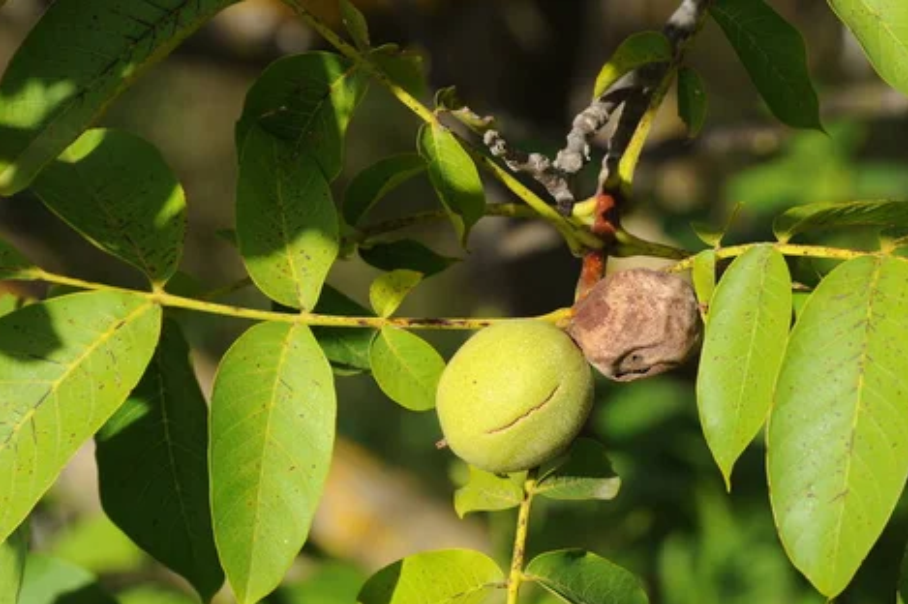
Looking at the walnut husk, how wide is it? Close to 37 millimeters.
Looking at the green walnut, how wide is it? Close to 40 millimeters.
